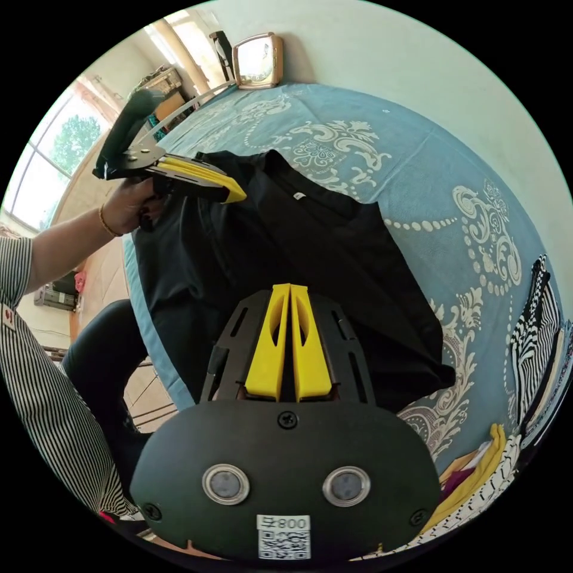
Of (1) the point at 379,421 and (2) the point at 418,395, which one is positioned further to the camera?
(2) the point at 418,395

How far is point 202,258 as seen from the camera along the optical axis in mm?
233

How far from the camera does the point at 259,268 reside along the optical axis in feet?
0.704

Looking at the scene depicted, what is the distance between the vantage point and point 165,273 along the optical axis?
0.250 meters

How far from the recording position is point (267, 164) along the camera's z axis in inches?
9.90

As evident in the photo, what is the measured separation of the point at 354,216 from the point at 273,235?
11.6cm

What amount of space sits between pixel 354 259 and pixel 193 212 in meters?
0.282

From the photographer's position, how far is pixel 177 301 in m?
0.229

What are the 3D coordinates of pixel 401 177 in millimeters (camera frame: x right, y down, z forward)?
(197, -198, 213)

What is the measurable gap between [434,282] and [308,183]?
239mm

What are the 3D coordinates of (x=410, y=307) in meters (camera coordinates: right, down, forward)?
(0.139, 0.019, 0.162)

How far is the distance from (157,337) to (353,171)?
0.440 meters

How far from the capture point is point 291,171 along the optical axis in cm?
25.0

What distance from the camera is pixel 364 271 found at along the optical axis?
0.608ft

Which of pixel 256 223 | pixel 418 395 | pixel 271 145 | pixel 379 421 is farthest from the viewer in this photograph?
pixel 271 145

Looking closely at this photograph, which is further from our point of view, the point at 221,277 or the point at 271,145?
the point at 271,145

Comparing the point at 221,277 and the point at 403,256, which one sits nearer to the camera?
the point at 403,256

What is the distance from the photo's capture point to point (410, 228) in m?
0.195

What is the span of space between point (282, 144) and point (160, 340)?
454mm

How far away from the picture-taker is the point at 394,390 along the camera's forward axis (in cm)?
15.1

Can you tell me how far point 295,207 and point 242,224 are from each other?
0.271ft

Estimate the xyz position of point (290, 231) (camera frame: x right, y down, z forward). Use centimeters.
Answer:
(0.2, -7.7, 21.0)

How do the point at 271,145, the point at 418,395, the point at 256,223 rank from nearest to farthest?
the point at 418,395, the point at 256,223, the point at 271,145
